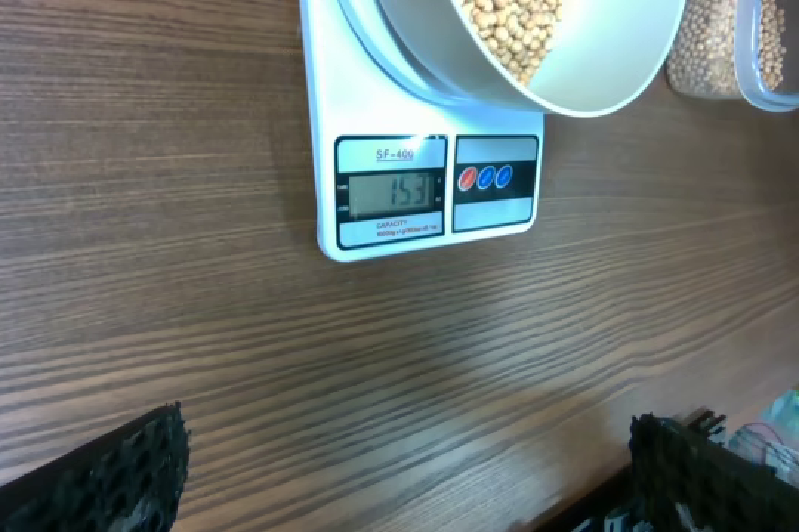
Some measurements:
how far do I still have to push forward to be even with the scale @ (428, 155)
Roughly 183 millimetres.

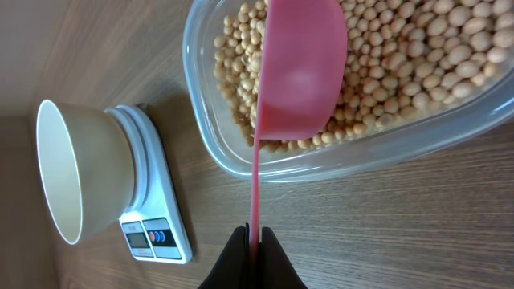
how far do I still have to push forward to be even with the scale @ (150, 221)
Roughly 192 millimetres.

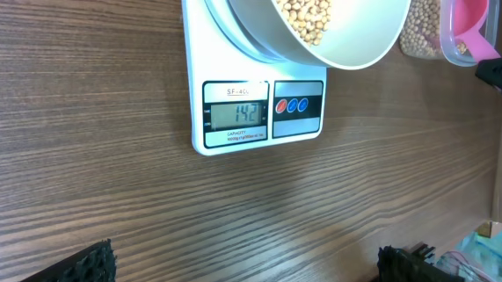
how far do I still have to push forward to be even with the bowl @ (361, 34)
Roughly 196 millimetres.

